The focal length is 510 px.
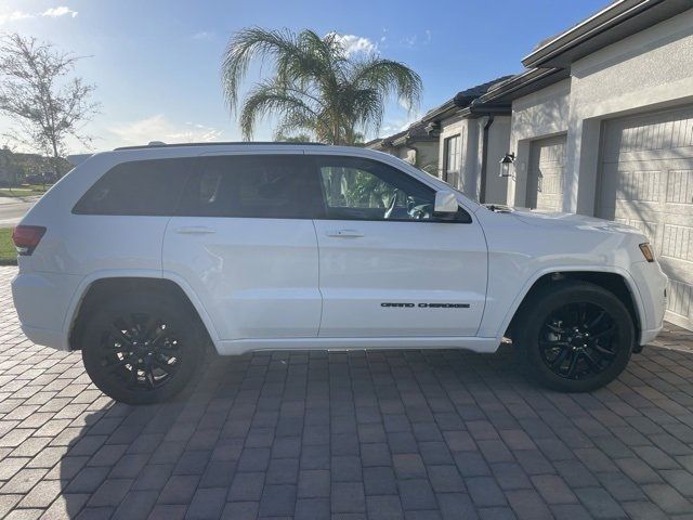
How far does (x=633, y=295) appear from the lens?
155 inches

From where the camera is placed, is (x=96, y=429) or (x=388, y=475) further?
(x=96, y=429)

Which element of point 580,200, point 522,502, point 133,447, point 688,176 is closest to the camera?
point 522,502

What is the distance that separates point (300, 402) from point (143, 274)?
150 centimetres

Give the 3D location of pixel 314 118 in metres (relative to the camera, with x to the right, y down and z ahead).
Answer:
(-0.72, -3.20, 11.59)

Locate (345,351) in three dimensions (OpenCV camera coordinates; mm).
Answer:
(-5, 905, 5062)

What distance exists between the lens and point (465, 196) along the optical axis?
398 cm

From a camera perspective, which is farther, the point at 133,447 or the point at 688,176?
the point at 688,176

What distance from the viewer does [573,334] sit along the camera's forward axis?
13.1ft

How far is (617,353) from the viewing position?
12.9ft

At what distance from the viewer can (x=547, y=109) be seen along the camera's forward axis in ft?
29.2

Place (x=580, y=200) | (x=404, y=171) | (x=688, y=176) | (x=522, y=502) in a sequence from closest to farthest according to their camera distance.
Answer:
(x=522, y=502), (x=404, y=171), (x=688, y=176), (x=580, y=200)

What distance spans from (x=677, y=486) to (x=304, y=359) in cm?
306

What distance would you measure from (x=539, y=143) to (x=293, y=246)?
7.44m

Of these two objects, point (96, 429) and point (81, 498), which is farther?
point (96, 429)

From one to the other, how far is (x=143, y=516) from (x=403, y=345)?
6.77 feet

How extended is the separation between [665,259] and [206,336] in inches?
209

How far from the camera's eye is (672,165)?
5.81 meters

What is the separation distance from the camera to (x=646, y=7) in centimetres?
527

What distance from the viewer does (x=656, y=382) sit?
166 inches

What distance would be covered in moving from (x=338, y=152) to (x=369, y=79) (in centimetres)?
807

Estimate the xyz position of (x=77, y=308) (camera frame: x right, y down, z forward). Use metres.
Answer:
(-1.95, 0.35, 3.71)

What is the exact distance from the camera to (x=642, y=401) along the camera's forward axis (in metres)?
3.87
